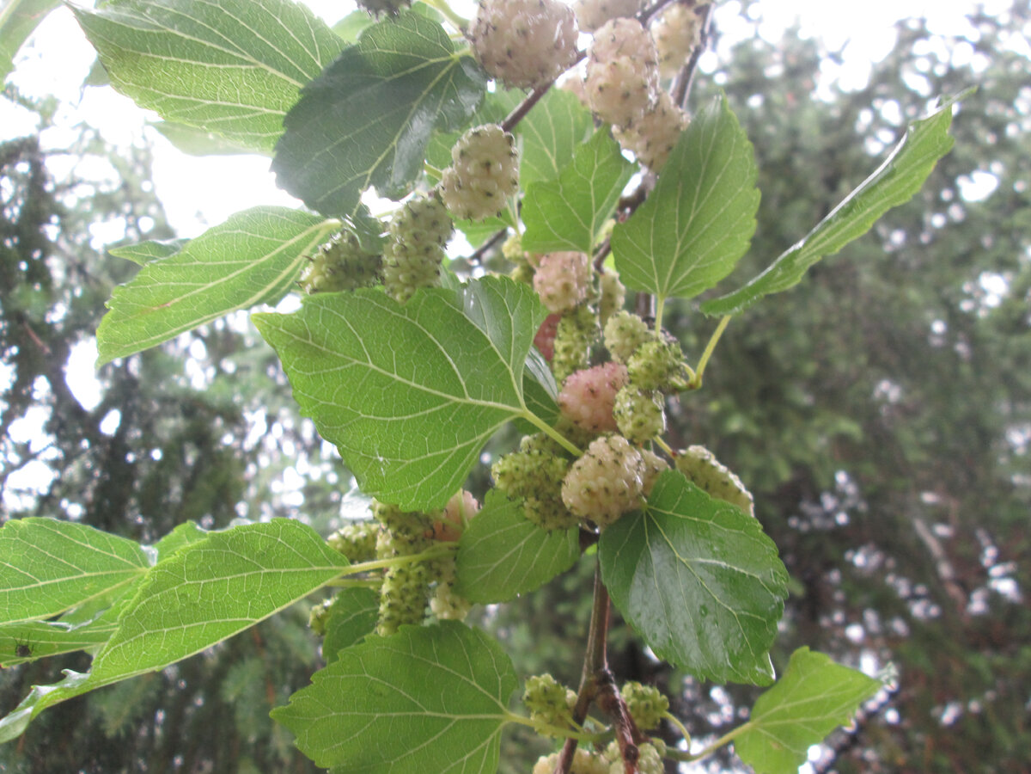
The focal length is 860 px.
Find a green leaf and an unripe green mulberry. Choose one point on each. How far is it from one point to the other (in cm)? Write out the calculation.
Green leaf: pixel (411, 378), depth ≈ 17.0 cm
Unripe green mulberry: pixel (416, 247), depth ≈ 17.0 cm
Difference across the image ≈ 2.6 cm
Depth difference = 17.0 - 17.0 = 0.0 cm
Total distance = √(difference across the image² + depth difference²) = √(2.6² + 0.0²) = 2.6 cm
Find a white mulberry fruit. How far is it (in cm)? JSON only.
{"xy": [622, 72], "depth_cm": 18.8}
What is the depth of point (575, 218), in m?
0.206
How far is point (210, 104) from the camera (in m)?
0.170
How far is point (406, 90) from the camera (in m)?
0.167
